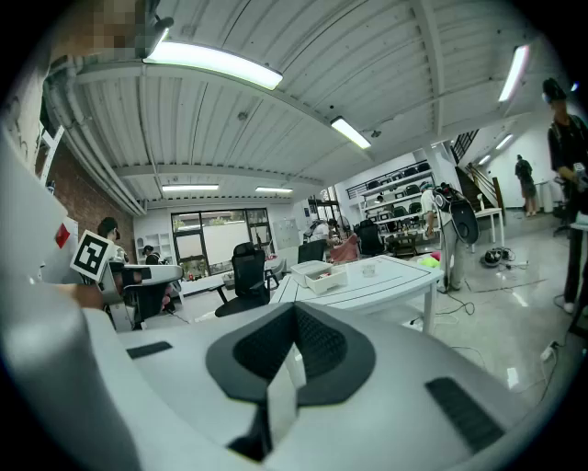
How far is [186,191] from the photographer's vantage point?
3.243 metres

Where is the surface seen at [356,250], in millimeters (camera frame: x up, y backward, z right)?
(-416, -3037, 1474)

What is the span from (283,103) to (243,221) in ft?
13.511

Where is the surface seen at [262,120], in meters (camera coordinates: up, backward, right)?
(1.701, -1.751, -0.473)

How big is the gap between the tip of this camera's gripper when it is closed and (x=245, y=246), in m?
1.749

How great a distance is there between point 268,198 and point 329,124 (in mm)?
3534

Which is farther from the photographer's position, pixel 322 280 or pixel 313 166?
pixel 313 166

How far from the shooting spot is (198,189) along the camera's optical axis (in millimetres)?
3363

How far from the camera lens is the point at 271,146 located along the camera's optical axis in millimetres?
2439

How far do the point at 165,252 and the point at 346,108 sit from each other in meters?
5.140

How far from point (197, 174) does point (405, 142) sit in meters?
4.913

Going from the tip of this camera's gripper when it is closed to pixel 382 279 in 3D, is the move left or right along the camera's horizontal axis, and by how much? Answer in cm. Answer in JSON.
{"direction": "right", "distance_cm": 43.1}

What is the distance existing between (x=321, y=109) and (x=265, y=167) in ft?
6.097

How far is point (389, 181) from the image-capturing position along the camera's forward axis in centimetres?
293.5

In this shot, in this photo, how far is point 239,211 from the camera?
189.38 inches

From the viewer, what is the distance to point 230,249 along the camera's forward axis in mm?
4500

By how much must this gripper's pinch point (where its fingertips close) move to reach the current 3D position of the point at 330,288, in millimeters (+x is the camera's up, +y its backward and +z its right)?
(-217, -529, 186)

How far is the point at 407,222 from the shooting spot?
303.3cm

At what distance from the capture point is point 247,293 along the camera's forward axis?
163.2 cm

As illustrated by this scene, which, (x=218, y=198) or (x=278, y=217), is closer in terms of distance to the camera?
(x=218, y=198)

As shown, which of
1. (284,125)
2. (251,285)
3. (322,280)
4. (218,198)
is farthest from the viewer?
(218,198)

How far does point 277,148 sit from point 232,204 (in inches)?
113.20

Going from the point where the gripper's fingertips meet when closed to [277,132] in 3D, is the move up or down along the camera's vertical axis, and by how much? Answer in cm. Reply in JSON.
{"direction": "up", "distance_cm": 177.9}

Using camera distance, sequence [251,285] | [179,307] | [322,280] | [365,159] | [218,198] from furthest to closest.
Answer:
1. [218,198]
2. [365,159]
3. [179,307]
4. [251,285]
5. [322,280]

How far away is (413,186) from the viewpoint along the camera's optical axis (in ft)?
8.176

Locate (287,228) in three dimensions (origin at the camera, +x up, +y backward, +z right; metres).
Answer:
(0.154, -5.134, -0.233)

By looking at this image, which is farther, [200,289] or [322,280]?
[200,289]
